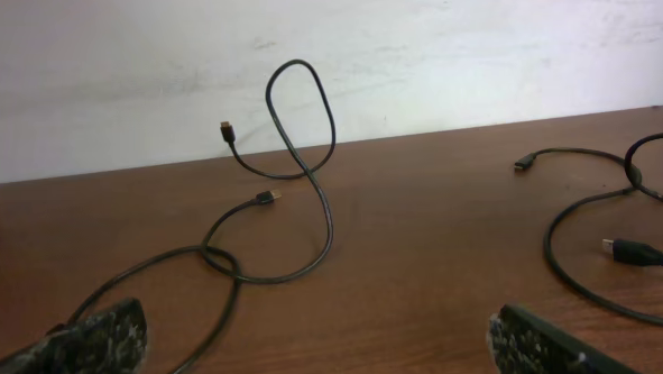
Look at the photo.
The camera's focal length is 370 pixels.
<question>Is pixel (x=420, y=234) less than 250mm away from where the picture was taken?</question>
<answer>Nope.</answer>
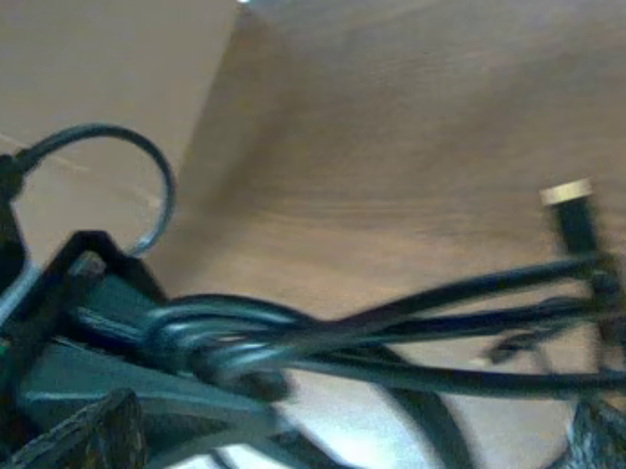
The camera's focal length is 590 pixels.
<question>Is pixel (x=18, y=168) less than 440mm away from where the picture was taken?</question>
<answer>Yep.</answer>
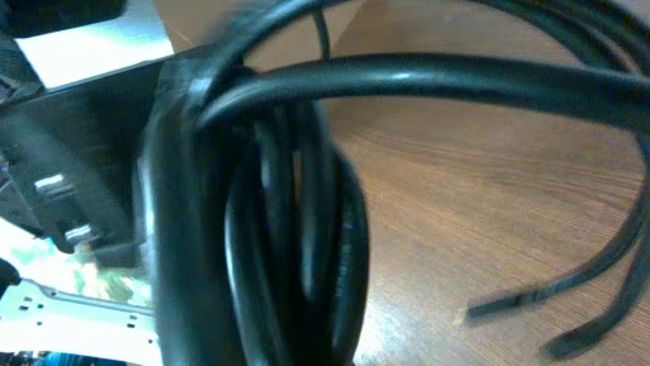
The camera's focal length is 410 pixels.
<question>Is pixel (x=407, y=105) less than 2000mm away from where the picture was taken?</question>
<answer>Yep.</answer>
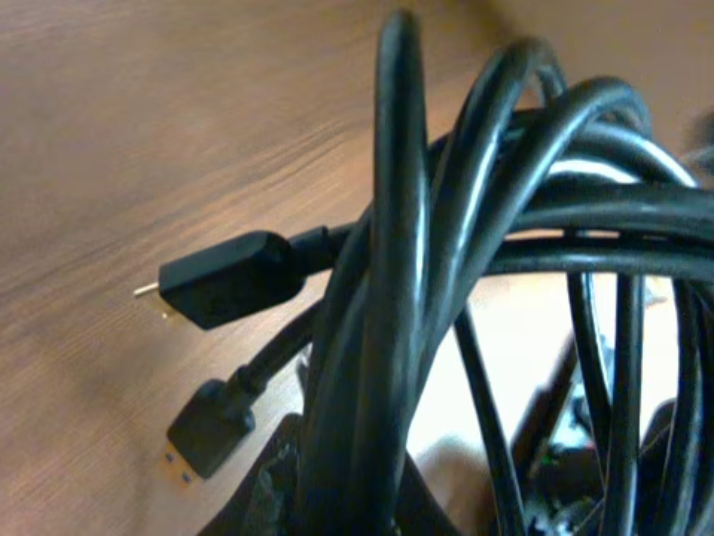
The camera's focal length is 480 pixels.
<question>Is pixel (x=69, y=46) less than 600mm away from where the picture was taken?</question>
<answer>Yep.</answer>
